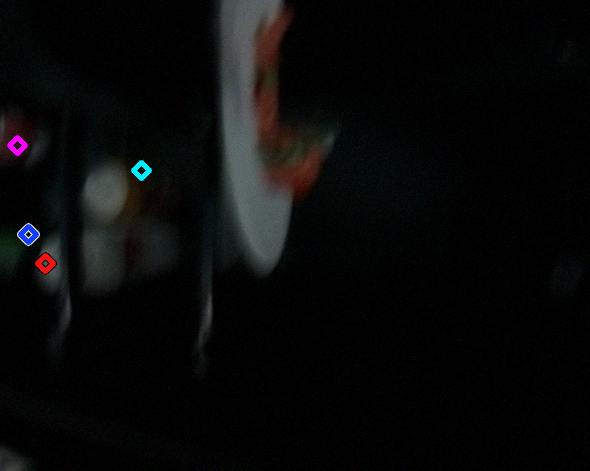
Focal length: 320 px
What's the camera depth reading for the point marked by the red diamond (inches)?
8.6 inches.

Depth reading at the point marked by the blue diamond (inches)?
13.6 inches.

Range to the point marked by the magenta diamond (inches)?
13.2 inches.

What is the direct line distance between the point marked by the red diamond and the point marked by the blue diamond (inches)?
7.8 inches.

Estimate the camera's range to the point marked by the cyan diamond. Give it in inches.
12.4 inches.

